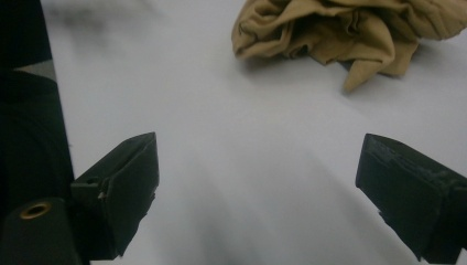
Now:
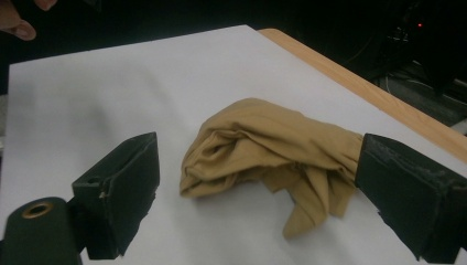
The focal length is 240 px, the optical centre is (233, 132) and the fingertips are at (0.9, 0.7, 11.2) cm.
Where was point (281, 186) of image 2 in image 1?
[333, 56]
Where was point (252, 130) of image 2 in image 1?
out of view
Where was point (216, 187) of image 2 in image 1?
[271, 42]
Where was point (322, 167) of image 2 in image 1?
[386, 7]
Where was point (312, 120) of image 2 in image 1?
out of view
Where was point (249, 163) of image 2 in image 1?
[307, 9]
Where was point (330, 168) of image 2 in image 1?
[397, 7]
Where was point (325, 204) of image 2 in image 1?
[391, 47]
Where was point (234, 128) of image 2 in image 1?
out of view
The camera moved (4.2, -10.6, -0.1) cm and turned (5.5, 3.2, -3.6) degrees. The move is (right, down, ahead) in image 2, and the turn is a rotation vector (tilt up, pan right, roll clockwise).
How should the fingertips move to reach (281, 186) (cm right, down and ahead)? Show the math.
Match in image 1: (333, 56)
Lens distortion: small
Without the rotation = (333, 56) rotated by (-5.5, -3.2, 3.6) degrees = (319, 88)
Shift in y = 88 − 186 = -98 px
Pixels from centre = 88 − 132 = -44 px
Depth = (focal length × move down − pixels from centre × move ahead) ÷ shift = (240 × (-10.6) − (-44) × (-0.1)) ÷ (-98) = (-2544 − 4.4) ÷ (-98) = -2548.4 ÷ (-98) = 26.0 cm
Right of the camera = (x − centre x) × depth ÷ focal length = (281 − 233) × 26.0 ÷ 240 = 5.2 cm
Down from the camera = (y − centre y) × depth ÷ focal length = (186 − 132) × 26.0 ÷ 240 = 5.8 cm
From the fingertips = (right, down, depth) − fingertips = (5.2, 5.8, 26.0) − (0.9, 0.7, 11.2) = (4.3, 5.1, 14.8) cm
Would closing now pinch that exact spot? no
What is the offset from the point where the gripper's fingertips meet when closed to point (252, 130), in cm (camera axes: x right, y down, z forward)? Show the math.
Match in image 1: out of view, so can't triangulate
Estimated depth ≈ 22.6 cm
Right of the camera = (x − centre x) × depth ÷ focal length = (252 − 233) × 22.6 ÷ 240 = 1.8 cm
Down from the camera = (y − centre y) × depth ÷ focal length = (130 − 132) × 22.6 ÷ 240 = -0.2 cm
From the fingertips = (right, down, depth) − fingertips = (1.8, -0.2, 22.6) − (0.9, 0.7, 11.2) = (0.9, -0.9, 11.4) cm
Would closing now pinch that exact spot? no
